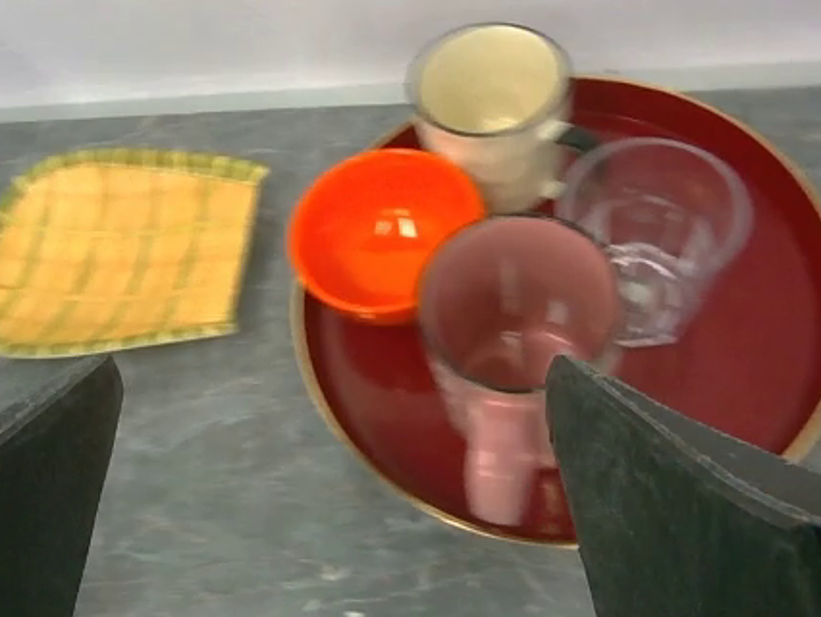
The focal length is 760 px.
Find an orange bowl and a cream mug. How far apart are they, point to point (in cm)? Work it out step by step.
Orange bowl: pixel (372, 218), depth ≈ 46.3 cm
Cream mug: pixel (492, 83), depth ≈ 45.7 cm
Offset across the image ≈ 10.9 cm
Depth offset = 46.3 - 45.7 = 0.6 cm
Straight-line distance = sqrt(offset across the image^2 + depth offset^2) = sqrt(10.9^2 + 0.6^2) = 10.9 cm
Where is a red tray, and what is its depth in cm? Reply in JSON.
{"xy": [758, 369], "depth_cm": 39.6}
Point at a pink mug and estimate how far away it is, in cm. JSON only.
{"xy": [519, 292], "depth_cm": 36.7}
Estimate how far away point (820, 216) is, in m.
0.407
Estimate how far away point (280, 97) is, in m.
0.596
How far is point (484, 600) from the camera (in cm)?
37.4
